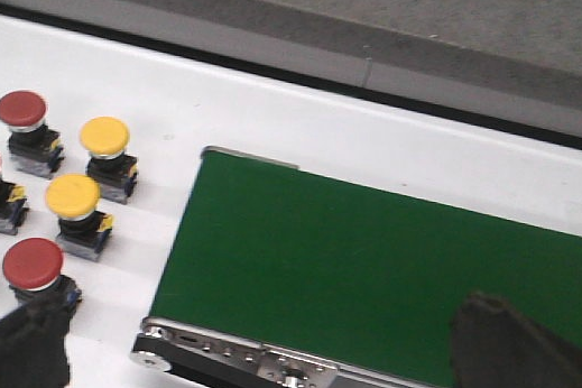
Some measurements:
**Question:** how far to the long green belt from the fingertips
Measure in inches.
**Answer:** Approx. 11.3 inches.

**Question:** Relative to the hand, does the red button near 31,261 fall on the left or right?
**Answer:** Left.

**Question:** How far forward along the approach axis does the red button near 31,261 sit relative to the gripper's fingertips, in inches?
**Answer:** Approx. 9.3 inches.

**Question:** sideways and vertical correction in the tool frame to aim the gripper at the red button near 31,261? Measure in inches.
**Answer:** Left: 5.9 inches, then down: 3.5 inches.

